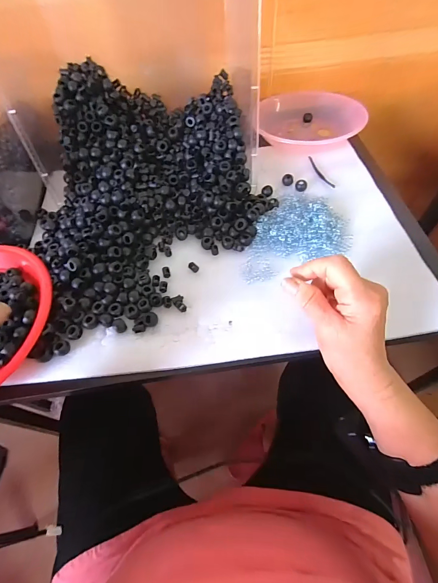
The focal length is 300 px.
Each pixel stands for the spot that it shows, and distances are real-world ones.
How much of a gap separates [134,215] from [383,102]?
0.69 meters

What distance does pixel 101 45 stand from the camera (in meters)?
0.44

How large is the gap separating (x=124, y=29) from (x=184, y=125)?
0.16 meters

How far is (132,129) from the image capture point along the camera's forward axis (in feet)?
1.46

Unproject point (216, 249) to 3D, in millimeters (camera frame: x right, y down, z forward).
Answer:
(-4, -57, 404)

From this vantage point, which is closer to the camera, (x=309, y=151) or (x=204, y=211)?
(x=204, y=211)

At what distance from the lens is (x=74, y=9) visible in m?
0.42

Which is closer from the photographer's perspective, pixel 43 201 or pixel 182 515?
pixel 182 515

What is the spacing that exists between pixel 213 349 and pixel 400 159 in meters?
0.77

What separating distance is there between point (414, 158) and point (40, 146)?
84.6 cm

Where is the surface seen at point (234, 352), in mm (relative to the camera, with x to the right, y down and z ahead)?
(18, 69, 339)

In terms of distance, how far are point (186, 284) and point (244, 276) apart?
2.94 inches

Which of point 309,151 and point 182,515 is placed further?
point 309,151

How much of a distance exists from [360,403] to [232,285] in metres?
0.19

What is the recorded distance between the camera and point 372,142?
789 mm

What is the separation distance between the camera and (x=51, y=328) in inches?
13.50

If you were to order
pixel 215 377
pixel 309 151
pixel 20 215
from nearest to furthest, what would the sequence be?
pixel 20 215, pixel 309 151, pixel 215 377

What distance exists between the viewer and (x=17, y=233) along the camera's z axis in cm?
43.6

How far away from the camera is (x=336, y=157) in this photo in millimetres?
488

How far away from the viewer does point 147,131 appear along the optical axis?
1.487 feet

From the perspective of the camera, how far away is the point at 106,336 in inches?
14.07

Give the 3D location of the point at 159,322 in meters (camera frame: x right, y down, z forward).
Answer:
(-0.072, 0.037, 0.365)

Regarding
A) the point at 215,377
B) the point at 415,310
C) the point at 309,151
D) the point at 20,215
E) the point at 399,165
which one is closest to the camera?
the point at 415,310
